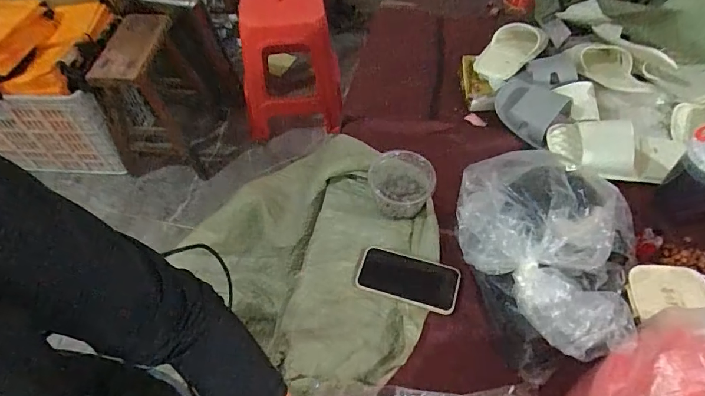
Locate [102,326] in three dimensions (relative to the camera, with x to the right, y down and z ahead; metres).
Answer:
(-0.202, 0.104, 0.351)

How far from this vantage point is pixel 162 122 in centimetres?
144.5

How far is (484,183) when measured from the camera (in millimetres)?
650

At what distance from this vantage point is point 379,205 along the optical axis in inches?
30.22

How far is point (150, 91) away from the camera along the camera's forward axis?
1.38 metres

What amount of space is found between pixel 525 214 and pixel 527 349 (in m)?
0.20

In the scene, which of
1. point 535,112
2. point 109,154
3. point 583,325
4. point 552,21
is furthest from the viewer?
point 109,154

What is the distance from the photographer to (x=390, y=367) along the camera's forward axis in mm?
618

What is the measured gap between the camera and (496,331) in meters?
0.63

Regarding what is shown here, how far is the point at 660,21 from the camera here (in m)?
0.80

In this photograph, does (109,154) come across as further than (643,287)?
Yes

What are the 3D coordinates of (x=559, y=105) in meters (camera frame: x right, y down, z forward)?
(0.384, -0.171, 0.804)

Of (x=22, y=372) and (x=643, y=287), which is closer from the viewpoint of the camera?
(x=22, y=372)

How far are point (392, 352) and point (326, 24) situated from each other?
113.3cm

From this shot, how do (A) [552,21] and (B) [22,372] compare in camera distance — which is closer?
(B) [22,372]

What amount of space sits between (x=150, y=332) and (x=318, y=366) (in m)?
0.31

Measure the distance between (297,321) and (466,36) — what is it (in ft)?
3.14

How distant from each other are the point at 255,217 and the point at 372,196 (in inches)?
12.62

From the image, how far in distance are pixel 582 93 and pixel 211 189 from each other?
1355mm

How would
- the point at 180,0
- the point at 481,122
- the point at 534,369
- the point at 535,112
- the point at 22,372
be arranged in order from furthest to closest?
the point at 180,0, the point at 481,122, the point at 535,112, the point at 534,369, the point at 22,372

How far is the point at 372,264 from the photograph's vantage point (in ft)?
2.36

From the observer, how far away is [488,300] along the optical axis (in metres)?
0.64

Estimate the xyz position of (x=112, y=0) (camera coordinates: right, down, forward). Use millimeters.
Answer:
(-768, -634, 1390)
